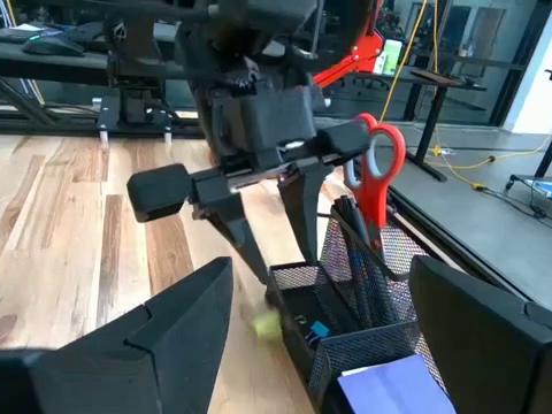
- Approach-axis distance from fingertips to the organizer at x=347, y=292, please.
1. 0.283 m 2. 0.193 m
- 2.
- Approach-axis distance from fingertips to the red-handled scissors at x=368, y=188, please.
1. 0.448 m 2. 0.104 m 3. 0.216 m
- 3.
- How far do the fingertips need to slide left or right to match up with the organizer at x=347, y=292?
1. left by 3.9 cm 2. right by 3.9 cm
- 2.
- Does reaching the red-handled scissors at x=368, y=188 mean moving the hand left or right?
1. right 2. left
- 1.
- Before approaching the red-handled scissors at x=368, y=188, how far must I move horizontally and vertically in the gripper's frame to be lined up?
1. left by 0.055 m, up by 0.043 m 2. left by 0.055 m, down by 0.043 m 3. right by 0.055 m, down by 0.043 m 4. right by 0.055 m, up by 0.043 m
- 3.
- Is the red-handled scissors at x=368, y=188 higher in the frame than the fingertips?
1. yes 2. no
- 1.
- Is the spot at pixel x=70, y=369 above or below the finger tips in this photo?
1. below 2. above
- 1.
